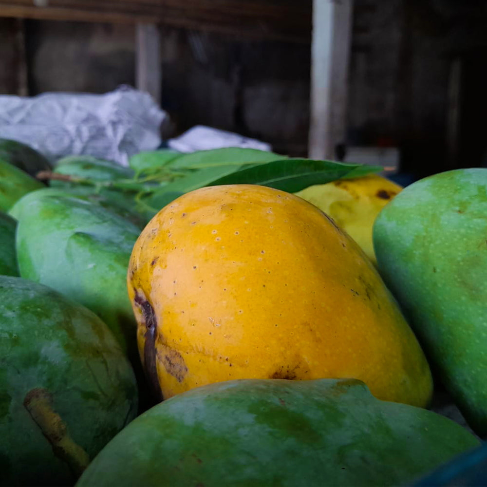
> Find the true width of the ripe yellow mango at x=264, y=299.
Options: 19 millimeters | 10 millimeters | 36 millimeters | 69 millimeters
69 millimeters
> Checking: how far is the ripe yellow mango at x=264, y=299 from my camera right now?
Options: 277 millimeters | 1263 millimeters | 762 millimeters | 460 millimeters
277 millimeters
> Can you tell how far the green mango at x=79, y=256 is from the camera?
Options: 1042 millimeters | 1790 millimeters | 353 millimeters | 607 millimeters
353 millimeters
